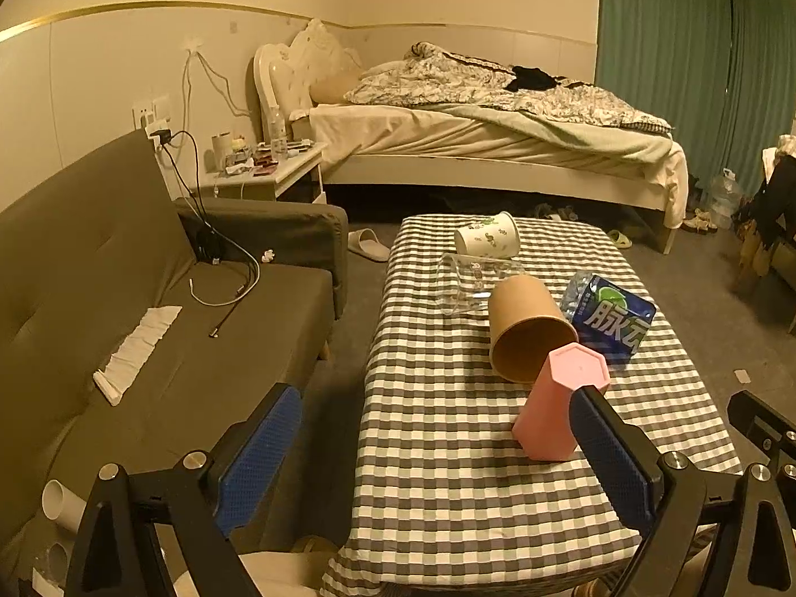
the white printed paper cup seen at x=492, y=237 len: 93 mm
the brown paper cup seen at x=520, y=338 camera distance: 373 mm
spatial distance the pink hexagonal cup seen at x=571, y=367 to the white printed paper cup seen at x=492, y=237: 278 mm
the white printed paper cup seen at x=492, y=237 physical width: 57 mm
